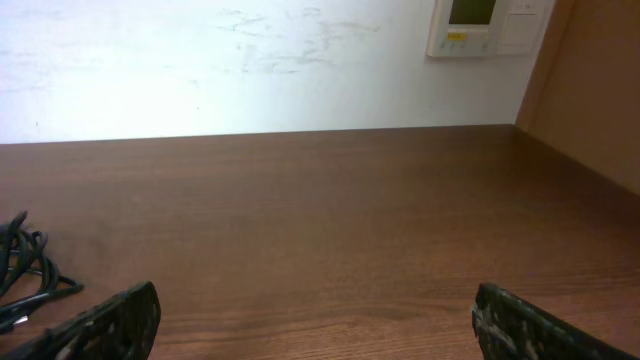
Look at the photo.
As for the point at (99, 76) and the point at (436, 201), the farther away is the point at (99, 76).
